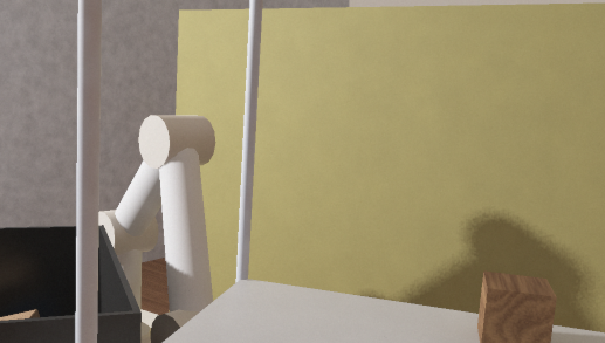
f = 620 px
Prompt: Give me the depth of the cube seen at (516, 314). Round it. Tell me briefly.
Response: 0.35 metres.

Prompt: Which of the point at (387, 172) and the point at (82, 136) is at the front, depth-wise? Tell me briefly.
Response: Closer: the point at (82, 136)

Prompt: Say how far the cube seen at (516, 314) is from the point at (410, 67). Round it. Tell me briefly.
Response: Somewhere around 0.69 metres.

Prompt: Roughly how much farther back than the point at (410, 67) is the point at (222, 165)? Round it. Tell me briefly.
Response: Estimated 0.19 metres.

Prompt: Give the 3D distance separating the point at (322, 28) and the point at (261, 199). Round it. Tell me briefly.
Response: 0.33 metres

